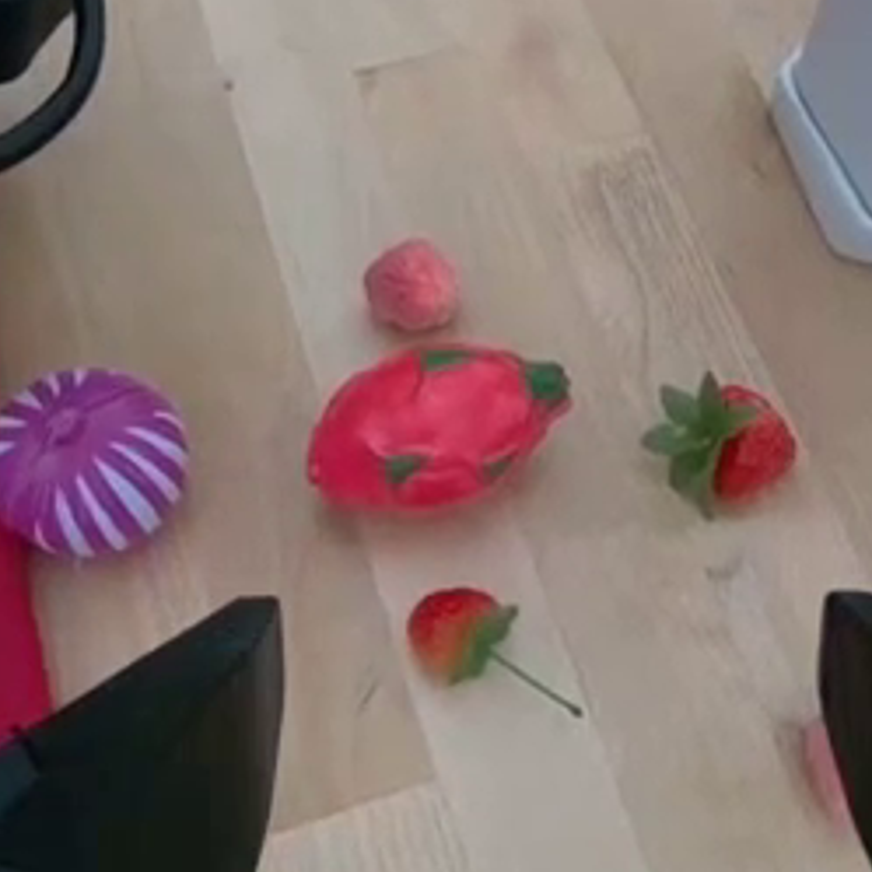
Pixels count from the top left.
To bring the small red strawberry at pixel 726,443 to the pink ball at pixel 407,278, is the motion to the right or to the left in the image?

left

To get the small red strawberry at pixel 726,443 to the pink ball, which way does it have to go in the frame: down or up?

up

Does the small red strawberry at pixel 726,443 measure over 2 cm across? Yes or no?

yes

